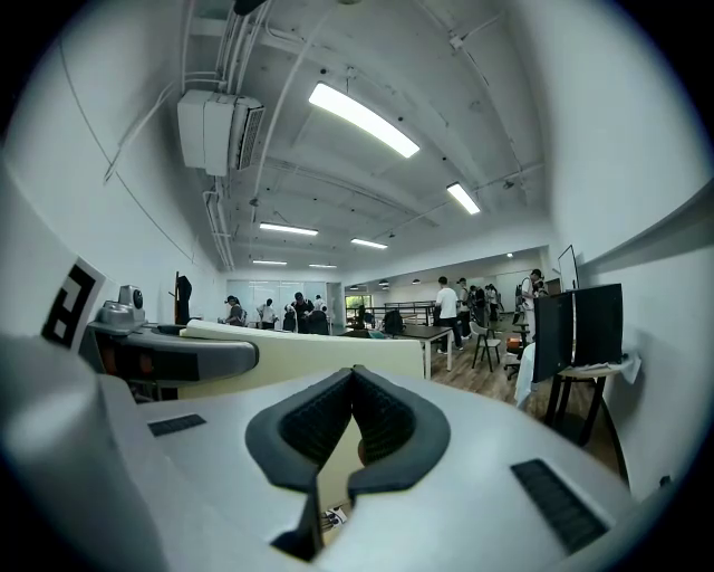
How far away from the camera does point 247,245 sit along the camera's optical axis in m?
5.221

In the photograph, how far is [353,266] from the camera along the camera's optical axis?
21.120ft

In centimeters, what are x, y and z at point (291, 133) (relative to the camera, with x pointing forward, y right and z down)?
(175.9, -83.4, -199.6)

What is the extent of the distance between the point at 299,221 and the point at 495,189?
4787 mm

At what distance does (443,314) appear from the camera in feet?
11.349

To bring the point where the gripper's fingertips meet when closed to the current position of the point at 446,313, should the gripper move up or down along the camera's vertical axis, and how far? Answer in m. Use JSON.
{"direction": "down", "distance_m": 0.655}

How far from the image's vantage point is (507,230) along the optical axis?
9.927 ft

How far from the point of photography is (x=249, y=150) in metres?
1.396

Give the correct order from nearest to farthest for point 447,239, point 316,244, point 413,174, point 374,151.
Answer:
1. point 374,151
2. point 413,174
3. point 447,239
4. point 316,244

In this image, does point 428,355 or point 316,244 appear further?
point 316,244

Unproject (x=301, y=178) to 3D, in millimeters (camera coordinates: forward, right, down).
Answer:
(2853, -992, -1976)

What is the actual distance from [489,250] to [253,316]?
22.798ft

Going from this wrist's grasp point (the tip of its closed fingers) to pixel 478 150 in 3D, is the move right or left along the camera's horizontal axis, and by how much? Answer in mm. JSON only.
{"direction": "right", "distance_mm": 1843}

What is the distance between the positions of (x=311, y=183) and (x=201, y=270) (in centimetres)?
314.7

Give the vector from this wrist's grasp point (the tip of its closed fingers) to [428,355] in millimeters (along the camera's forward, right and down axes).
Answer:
(1997, 1048, 975)

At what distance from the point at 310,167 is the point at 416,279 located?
179.02 inches

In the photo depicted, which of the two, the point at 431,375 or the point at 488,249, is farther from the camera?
the point at 488,249

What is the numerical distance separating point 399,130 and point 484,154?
1724mm

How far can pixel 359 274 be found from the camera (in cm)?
597.0

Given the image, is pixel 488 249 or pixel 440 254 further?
pixel 440 254

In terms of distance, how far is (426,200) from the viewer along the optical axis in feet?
11.255

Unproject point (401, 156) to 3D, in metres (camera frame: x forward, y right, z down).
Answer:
(2.259, 0.751, -1.972)

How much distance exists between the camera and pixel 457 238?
4.046 meters

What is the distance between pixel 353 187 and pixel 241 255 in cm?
465.2

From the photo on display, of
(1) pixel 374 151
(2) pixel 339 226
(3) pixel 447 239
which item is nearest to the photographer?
(1) pixel 374 151

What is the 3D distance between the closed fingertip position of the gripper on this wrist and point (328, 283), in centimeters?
550.4

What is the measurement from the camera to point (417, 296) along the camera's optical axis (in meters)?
5.638
